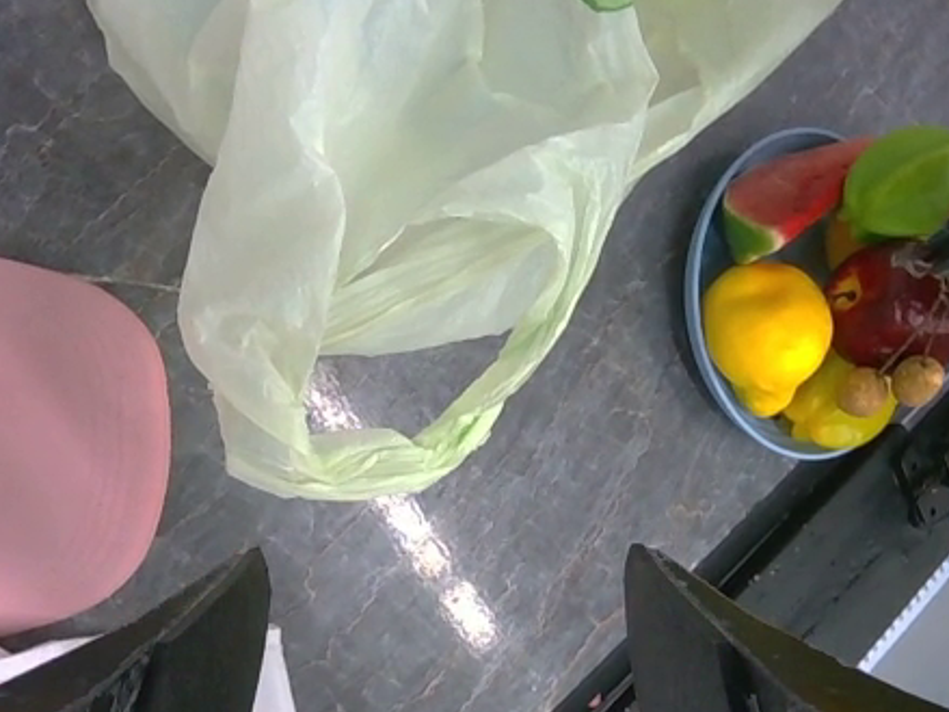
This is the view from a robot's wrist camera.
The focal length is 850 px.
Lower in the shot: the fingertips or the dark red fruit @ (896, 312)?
the fingertips
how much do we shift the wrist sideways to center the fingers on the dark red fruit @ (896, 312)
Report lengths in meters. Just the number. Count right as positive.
0.235
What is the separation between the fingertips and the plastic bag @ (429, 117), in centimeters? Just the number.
19.4
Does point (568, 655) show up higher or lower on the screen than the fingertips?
lower
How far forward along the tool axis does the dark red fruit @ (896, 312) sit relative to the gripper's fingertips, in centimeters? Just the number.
26.2
